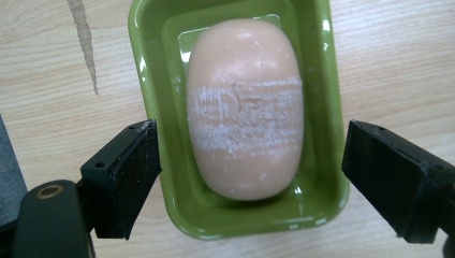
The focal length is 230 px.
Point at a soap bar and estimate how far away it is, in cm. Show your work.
Location: (245, 95)
Endpoints: (241, 19), (248, 199)
Size in pixels = √((248 - 241)² + (199 - 19)²) = 180 px
Physical size ≈ 8.8 cm
Distance from the camera = focal length × physical size / size in pixels = 230 × 8.8 / 180 = 11.2 cm
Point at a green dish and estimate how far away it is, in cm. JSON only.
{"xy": [167, 23], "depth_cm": 12.3}
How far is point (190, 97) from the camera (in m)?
0.112
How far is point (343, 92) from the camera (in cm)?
14.1
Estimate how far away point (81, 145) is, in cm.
15.6
